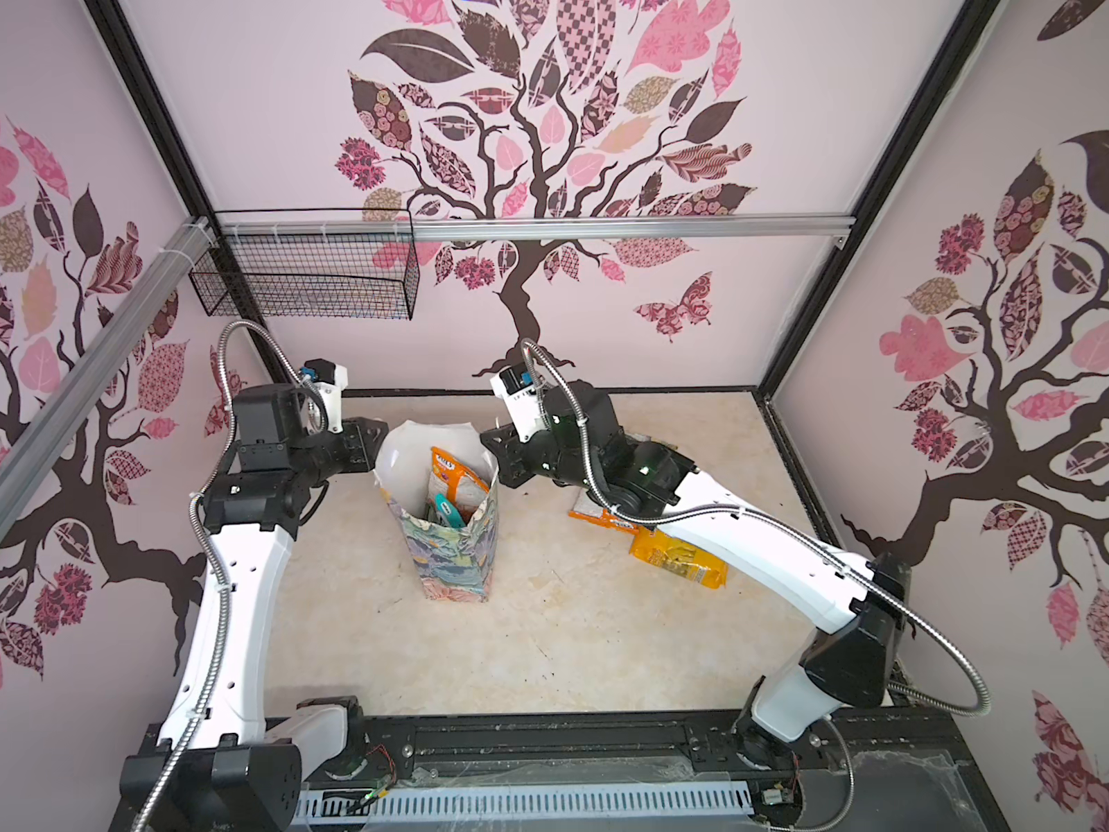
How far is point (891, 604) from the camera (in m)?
0.416
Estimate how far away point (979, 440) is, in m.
0.726
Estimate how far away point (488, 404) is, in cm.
121.0
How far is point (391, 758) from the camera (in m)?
0.739
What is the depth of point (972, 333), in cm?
73.5
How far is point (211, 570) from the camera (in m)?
0.440
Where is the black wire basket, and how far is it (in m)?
(351, 279), 0.819 m
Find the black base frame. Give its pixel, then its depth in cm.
(917, 769), 74.1 cm
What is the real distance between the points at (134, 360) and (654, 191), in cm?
90.7
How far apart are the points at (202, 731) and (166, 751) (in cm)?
2.7
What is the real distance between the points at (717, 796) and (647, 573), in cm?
34.2
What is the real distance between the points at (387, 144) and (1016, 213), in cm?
91.8
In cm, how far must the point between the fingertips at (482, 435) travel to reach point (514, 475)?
10.8
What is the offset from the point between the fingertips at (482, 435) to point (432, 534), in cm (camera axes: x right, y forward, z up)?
-7.2, 0.4, -14.1
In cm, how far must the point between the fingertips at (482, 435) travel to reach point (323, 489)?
22.2
